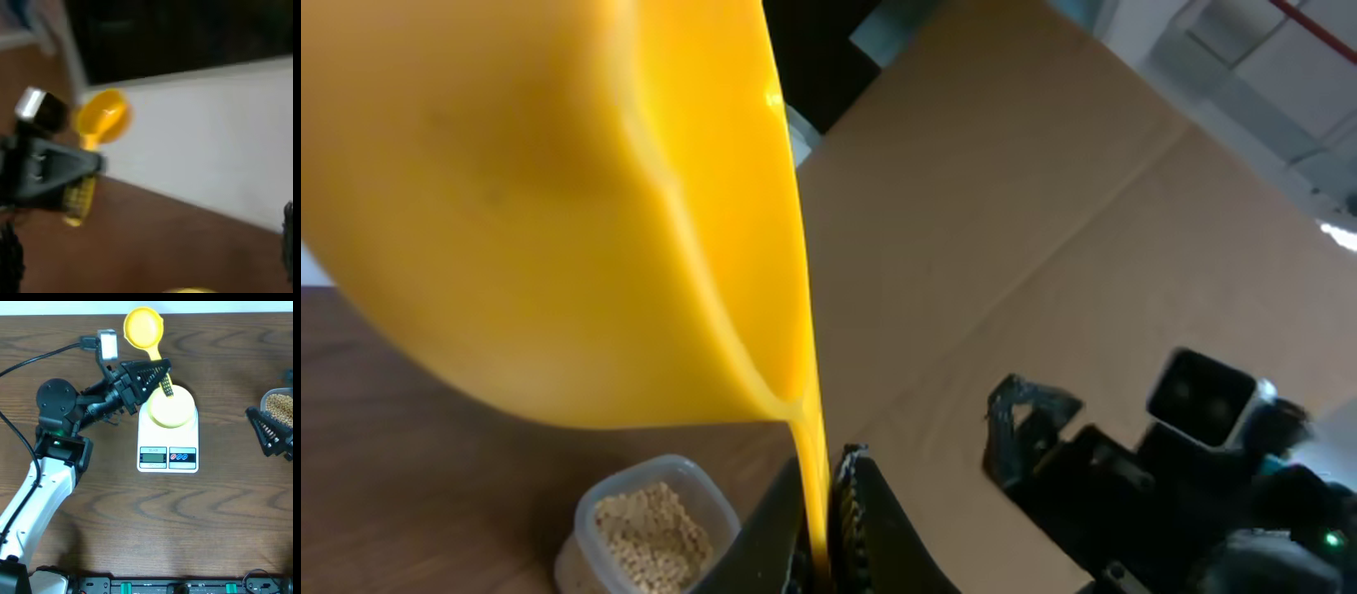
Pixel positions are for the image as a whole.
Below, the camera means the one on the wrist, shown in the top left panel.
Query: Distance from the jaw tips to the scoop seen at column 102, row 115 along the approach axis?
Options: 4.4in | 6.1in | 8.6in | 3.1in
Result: 8.6in
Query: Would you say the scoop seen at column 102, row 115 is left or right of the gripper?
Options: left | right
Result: left
